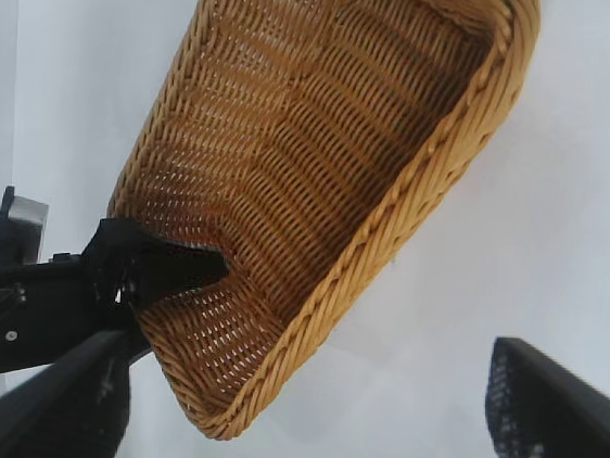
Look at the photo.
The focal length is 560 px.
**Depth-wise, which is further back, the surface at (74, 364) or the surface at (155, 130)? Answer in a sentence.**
For the surface at (74, 364) versus the surface at (155, 130), the deeper object is the surface at (155, 130).

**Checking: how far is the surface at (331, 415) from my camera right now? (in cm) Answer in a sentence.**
The image puts the surface at (331, 415) at a depth of 35.1 cm.

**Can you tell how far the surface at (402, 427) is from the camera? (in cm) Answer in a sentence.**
The scene depth at the surface at (402, 427) is 31.7 cm.

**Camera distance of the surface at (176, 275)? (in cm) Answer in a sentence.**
The scene depth at the surface at (176, 275) is 34.8 cm.

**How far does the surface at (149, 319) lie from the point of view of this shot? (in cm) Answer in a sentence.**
The surface at (149, 319) has a depth from the camera of 33.9 cm.

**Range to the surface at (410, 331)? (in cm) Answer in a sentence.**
In this image, the depth of the surface at (410, 331) is roughly 31.6 cm.

